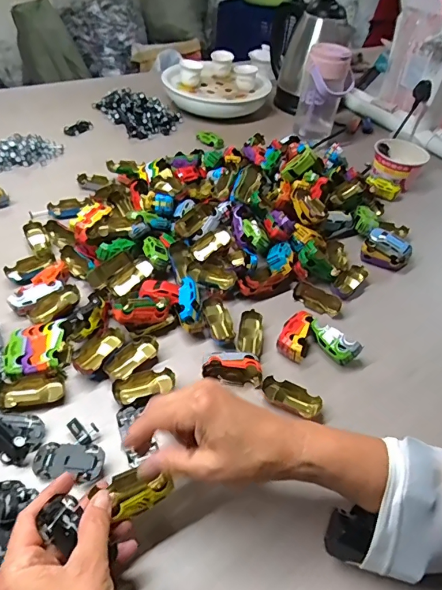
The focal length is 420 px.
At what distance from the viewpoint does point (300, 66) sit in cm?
97.7

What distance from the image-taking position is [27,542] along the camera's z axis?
0.280m

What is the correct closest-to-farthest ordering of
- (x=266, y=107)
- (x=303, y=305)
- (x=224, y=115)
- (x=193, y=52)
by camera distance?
(x=303, y=305), (x=224, y=115), (x=266, y=107), (x=193, y=52)

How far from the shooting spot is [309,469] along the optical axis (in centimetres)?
31.0

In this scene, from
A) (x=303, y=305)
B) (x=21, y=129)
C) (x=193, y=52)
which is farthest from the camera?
(x=193, y=52)

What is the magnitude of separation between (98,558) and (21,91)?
3.280 ft

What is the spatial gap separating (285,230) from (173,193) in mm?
189

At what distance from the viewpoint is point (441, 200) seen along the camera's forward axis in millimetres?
749

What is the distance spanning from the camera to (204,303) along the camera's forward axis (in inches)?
20.95

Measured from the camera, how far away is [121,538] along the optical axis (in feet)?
1.056

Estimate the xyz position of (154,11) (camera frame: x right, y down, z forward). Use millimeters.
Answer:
(-369, -1569, 2321)

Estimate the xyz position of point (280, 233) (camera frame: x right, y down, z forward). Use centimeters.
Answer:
(8.3, -8.6, 58.7)

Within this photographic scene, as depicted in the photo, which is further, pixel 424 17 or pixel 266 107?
pixel 266 107

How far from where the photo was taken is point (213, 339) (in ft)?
1.641

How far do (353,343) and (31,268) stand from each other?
426 mm

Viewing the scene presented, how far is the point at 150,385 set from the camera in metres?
0.451

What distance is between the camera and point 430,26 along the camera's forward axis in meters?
0.868

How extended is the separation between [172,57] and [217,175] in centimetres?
108.0

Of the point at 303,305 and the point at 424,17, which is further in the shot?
the point at 424,17

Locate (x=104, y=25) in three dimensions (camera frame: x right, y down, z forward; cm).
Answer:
(-58.1, -134.2, 208.8)

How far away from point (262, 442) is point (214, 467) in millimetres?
40

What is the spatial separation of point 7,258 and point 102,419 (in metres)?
0.293

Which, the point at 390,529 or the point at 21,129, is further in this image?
the point at 21,129
